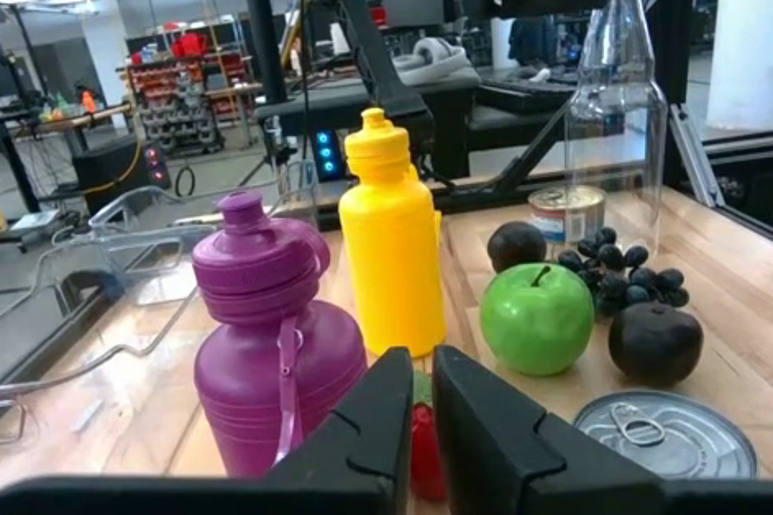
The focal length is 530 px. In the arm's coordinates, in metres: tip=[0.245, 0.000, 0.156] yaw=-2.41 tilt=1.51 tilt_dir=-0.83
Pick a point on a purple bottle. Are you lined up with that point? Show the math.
Purple bottle: at (274, 358)
Spot straight below the gripper: below the picture
Offset right in the picture ~ -0.054 m
Offset up in the picture ~ 0.074 m
Picture right, in the arm's axes = (cos(yaw), sin(yaw)) = (cos(-2.41), sin(-2.41)) = (-0.744, -0.668)
Picture up, in the arm's axes = (-sin(yaw), cos(yaw)) = (0.668, -0.744)
Move = offset right * picture right + offset up * picture up = -0.054 * (-0.744, -0.668) + 0.074 * (0.668, -0.744) = (0.090, -0.019) m
Goal = tip + move = (0.245, 0.000) + (0.090, -0.019) = (0.335, -0.019) m
Distance to move = sqrt(0.090**2 + (-0.019)**2) = 0.092 m
Lined up (within 0.02 m)? 0.092 >= 0.02, so no
